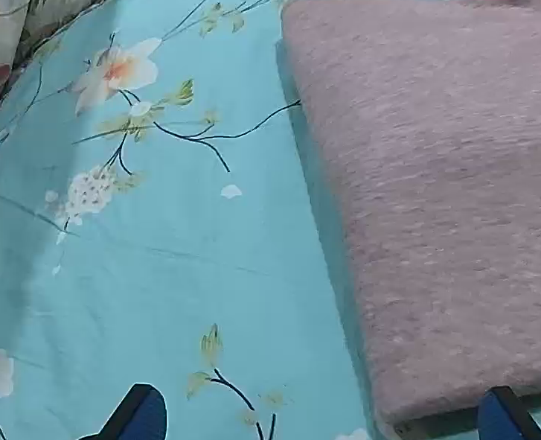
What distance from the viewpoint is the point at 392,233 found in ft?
0.69

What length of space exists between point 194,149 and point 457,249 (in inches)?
8.07

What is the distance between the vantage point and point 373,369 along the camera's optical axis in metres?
0.19

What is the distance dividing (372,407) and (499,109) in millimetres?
177

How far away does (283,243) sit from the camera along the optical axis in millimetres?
266

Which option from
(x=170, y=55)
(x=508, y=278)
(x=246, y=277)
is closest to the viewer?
(x=508, y=278)

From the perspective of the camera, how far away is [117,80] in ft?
1.37

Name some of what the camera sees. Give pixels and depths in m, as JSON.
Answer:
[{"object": "bed", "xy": [153, 241], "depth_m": 0.287}]

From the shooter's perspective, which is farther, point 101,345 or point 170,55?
point 170,55

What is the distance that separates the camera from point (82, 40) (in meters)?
0.49

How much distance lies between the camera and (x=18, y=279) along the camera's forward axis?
0.30 m

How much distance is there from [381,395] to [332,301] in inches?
2.61

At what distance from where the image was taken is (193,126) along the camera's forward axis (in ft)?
1.14

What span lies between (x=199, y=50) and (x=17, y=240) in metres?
0.23

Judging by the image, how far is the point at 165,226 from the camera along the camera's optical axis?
0.29 m

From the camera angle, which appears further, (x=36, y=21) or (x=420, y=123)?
(x=36, y=21)

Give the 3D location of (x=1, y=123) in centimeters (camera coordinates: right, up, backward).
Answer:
(-29.8, 11.2, -43.9)

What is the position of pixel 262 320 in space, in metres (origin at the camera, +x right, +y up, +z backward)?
(-0.005, -0.052, -0.237)
